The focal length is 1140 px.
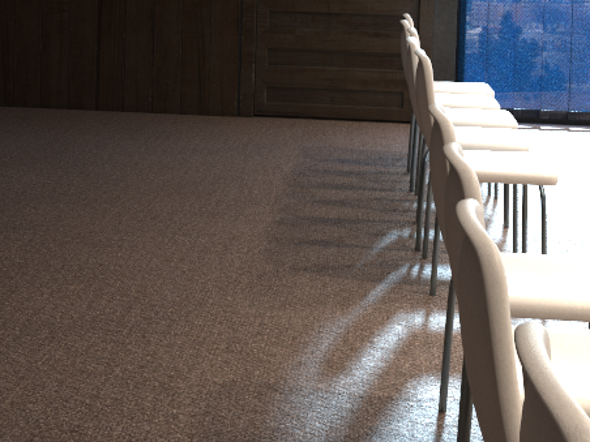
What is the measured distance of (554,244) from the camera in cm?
525

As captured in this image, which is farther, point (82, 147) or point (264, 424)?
point (82, 147)

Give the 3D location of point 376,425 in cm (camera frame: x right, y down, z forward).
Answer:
(22, 54, 331)

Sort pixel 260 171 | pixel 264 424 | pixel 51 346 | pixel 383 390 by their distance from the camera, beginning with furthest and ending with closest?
pixel 260 171
pixel 51 346
pixel 383 390
pixel 264 424

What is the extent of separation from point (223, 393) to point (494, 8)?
18.3 ft

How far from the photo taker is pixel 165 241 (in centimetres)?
506

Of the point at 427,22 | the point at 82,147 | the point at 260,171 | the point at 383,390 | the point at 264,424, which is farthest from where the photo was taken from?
the point at 427,22

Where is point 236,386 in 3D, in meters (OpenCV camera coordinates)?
(-0.17, 0.47, 3.53)

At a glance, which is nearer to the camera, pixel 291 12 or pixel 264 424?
pixel 264 424

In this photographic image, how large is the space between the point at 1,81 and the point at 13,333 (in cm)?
508

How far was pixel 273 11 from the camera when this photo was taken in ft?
27.5

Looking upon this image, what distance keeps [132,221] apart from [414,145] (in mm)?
1641

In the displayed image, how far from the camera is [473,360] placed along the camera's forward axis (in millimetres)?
1792

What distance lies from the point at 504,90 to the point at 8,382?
579cm

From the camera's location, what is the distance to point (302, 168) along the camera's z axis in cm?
672

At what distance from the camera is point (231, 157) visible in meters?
6.99

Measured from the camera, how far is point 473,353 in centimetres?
179

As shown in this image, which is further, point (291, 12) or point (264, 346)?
point (291, 12)

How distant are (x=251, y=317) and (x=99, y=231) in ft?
4.29

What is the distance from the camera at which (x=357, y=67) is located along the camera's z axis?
332 inches

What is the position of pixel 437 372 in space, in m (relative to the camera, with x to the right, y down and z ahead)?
(0.44, 0.45, 3.70)

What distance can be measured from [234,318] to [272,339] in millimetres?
237

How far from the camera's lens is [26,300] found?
4227 mm
